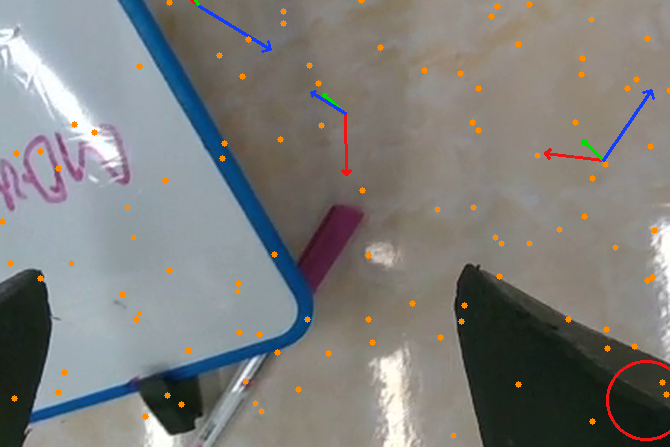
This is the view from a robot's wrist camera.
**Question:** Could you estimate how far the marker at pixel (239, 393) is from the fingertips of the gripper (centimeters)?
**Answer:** 16.4 centimeters

